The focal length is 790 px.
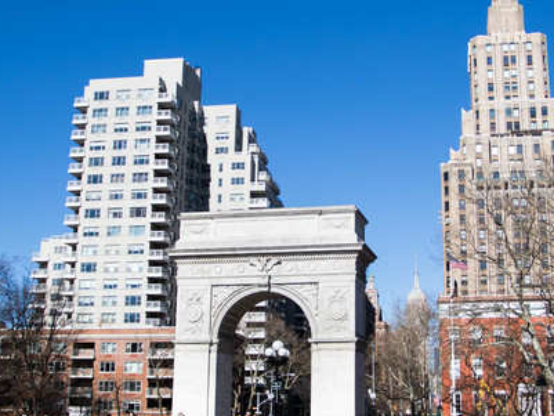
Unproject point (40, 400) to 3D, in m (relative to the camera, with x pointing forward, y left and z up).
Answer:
(54.38, 15.98, -13.05)

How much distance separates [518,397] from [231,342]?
34.6m

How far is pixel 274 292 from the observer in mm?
40513

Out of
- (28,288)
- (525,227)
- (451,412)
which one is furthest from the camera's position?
(451,412)

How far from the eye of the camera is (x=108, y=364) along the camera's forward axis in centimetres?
7879

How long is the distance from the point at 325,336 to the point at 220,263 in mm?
6725

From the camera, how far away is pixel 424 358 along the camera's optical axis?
67909 millimetres

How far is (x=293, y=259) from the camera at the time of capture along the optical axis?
132 ft

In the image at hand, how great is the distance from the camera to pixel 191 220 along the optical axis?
4310 cm

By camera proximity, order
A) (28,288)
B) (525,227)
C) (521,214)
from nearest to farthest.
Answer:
(525,227)
(521,214)
(28,288)

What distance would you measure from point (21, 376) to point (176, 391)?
64.4 ft

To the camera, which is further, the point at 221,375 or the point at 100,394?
the point at 100,394

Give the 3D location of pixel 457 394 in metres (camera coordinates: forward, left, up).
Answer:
(67.54, -15.81, -16.31)

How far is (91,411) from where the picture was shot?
77.8 meters

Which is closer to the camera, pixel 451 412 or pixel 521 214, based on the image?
pixel 521 214

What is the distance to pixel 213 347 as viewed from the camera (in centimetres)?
4040

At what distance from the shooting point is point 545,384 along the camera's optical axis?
3288 cm

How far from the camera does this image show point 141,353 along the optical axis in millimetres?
78515

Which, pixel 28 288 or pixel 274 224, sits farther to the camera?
pixel 28 288

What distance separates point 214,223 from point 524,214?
16351mm

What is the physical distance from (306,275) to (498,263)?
9.68 m

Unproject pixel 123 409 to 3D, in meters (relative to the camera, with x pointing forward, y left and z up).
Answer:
(77.86, 14.95, -19.77)

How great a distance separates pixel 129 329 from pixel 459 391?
33272 millimetres
